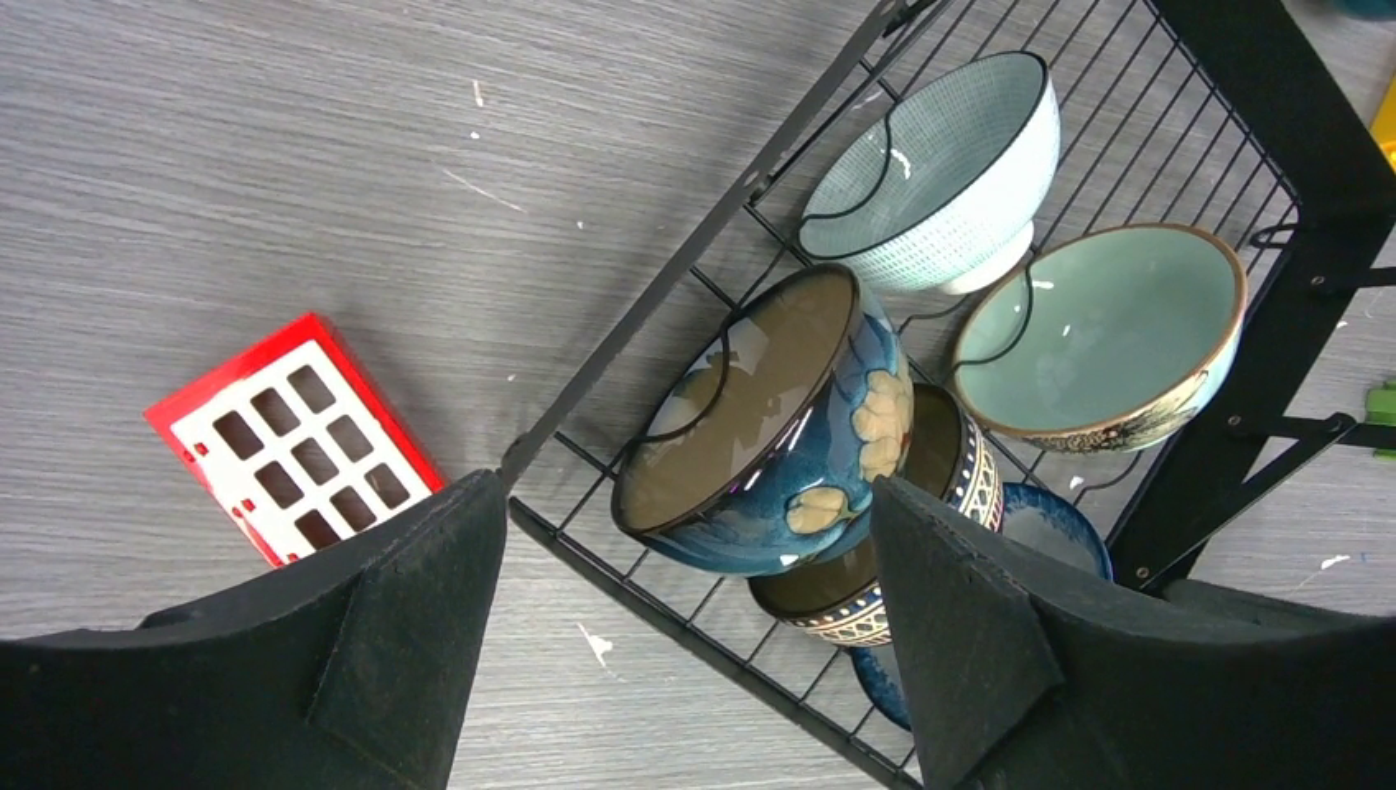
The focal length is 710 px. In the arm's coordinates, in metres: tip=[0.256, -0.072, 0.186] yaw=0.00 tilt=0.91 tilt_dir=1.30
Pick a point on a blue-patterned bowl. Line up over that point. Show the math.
Blue-patterned bowl: pixel (739, 494)
Where the gripper would land: (566, 437)
Error right in the image ~ 0.032 m
Error up in the image ~ -0.011 m
Image right, in the arm's axes = (cos(yaw), sin(yaw)) = (cos(0.00), sin(0.00)) = (1.000, 0.000)
Image up, in the arm's axes = (-sin(yaw), cos(yaw)) = (0.000, 1.000)
Move = error right * image right + error up * image up = 0.032 * (1.000, 0.000) + (-0.011) * (0.000, 1.000) = (0.032, -0.011) m
New position = tip + move = (0.256, -0.072) + (0.032, -0.011) = (0.288, -0.083) m
Length of the move = sqrt(0.032**2 + (-0.011)**2) = 0.034 m
Already lined up (within 0.02 m)? 0.034 >= 0.02, so no
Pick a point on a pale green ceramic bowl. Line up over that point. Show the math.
Pale green ceramic bowl: pixel (1112, 371)
Where the gripper would land: (566, 437)
Error right in the image ~ 0.222 m
Error up in the image ~ 0.028 m
Image right, in the arm's axes = (cos(yaw), sin(yaw)) = (cos(0.00), sin(0.00)) = (1.000, 0.000)
Image up, in the arm's axes = (-sin(yaw), cos(yaw)) = (0.000, 1.000)
Move = error right * image right + error up * image up = 0.222 * (1.000, 0.000) + 0.028 * (0.000, 1.000) = (0.222, 0.028) m
New position = tip + move = (0.256, -0.072) + (0.222, 0.028) = (0.478, -0.044) m
Length of the move = sqrt(0.222**2 + 0.028**2) = 0.224 m
Already lined up (within 0.02 m)? 0.224 >= 0.02, so no
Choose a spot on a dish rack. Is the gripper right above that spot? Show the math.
Dish rack: pixel (1199, 97)
Where the gripper would land: (566, 437)
Error right in the image ~ 0.369 m
Error up in the image ~ 0.192 m
Image right, in the arm's axes = (cos(yaw), sin(yaw)) = (cos(0.00), sin(0.00)) = (1.000, 0.000)
Image up, in the arm's axes = (-sin(yaw), cos(yaw)) = (0.000, 1.000)
Move = error right * image right + error up * image up = 0.369 * (1.000, 0.000) + 0.192 * (0.000, 1.000) = (0.369, 0.192) m
New position = tip + move = (0.256, -0.072) + (0.369, 0.192) = (0.625, 0.120) m
Length of the move = sqrt(0.369**2 + 0.192**2) = 0.416 m
Lined up (within 0.02 m)? 0.416 >= 0.02, so no
